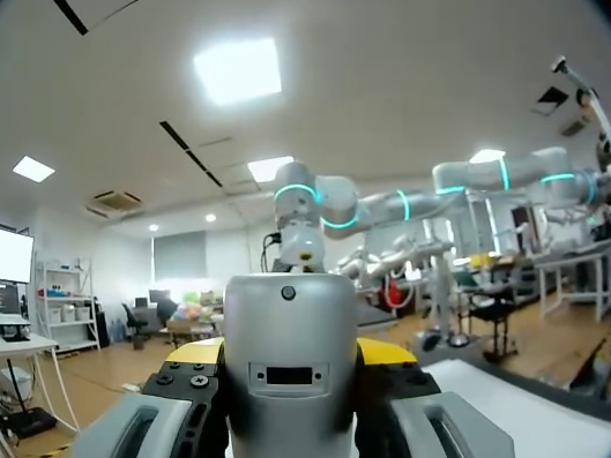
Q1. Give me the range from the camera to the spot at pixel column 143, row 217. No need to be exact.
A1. ~393cm

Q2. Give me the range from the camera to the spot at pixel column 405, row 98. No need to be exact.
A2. ~212cm

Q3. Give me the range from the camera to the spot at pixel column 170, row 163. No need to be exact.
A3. ~266cm

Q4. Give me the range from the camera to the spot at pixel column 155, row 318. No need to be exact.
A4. ~430cm

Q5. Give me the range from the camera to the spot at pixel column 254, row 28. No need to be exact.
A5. ~123cm

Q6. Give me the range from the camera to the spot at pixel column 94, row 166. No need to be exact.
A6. ~214cm

